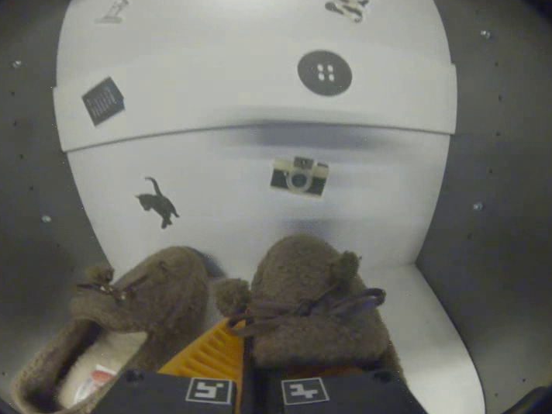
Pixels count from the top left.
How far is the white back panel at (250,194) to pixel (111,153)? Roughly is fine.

My estimate is 13 centimetres.

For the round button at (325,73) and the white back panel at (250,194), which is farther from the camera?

I think the white back panel.

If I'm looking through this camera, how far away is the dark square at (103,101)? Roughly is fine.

I'd estimate 16 centimetres.

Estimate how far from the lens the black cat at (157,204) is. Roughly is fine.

21 centimetres or so.

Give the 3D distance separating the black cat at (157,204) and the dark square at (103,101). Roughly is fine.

Roughly 12 centimetres.

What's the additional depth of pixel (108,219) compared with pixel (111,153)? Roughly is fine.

Depth difference is 3 centimetres.

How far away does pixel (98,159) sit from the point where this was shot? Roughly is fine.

I'd say 18 centimetres.

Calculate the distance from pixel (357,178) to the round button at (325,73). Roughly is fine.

roughly 10 centimetres

